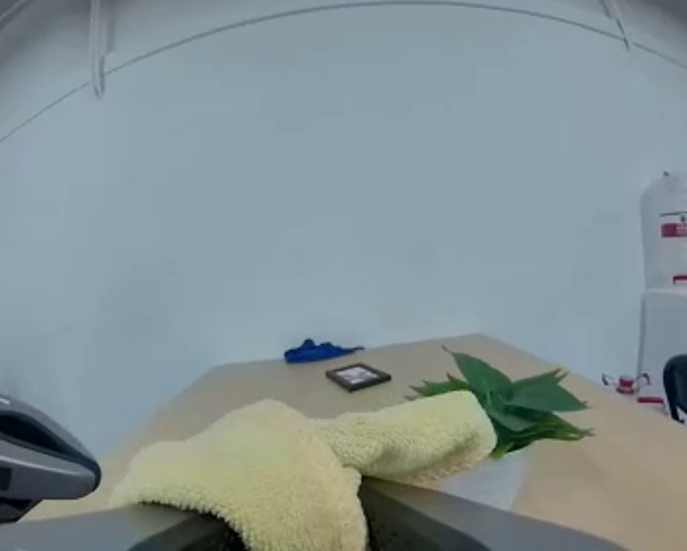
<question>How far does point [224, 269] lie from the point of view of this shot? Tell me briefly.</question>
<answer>Seen from the camera, point [224, 269] lies at a depth of 1028 mm.</answer>
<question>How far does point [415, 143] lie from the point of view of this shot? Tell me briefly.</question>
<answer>Seen from the camera, point [415, 143] lies at a depth of 1048 mm.</answer>
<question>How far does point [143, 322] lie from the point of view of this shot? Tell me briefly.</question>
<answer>Seen from the camera, point [143, 322] lies at a depth of 1018 mm.</answer>
